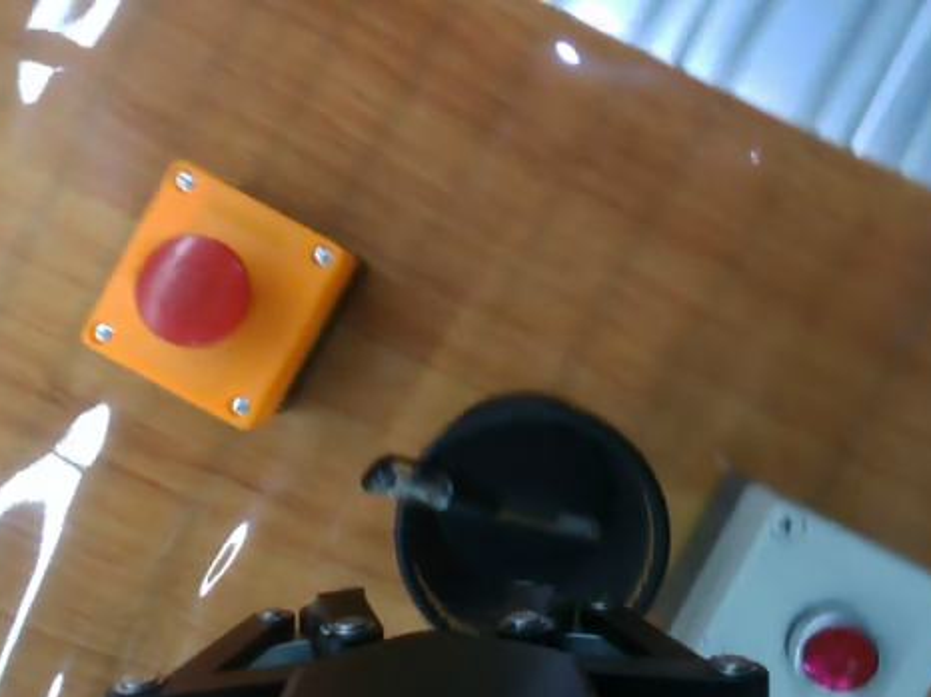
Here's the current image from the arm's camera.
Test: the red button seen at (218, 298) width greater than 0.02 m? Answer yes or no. yes
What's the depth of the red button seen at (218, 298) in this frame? 0.308 m
